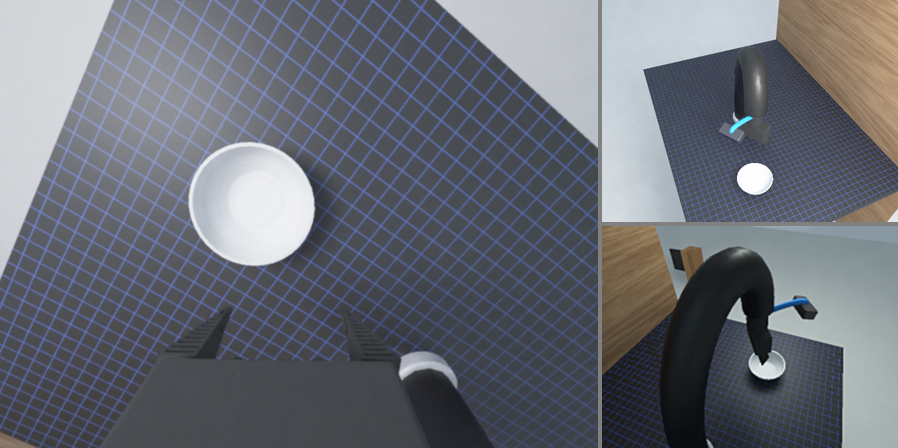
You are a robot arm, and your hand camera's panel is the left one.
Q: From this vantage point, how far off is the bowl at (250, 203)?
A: 28.9 centimeters
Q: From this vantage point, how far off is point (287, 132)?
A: 27.2 centimeters
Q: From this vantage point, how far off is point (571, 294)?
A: 32.1 centimeters
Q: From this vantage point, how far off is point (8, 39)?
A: 89.4 centimeters
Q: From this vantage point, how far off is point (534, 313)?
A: 32.9 centimeters
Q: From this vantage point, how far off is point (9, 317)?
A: 33.6 centimeters
